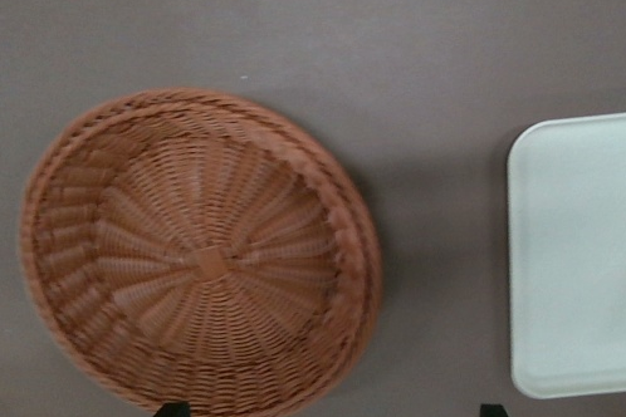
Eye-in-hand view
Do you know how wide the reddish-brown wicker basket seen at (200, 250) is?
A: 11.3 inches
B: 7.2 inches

A

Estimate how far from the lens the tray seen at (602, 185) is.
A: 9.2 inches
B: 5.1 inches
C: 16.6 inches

C

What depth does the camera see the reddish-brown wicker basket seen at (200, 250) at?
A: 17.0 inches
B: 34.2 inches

A

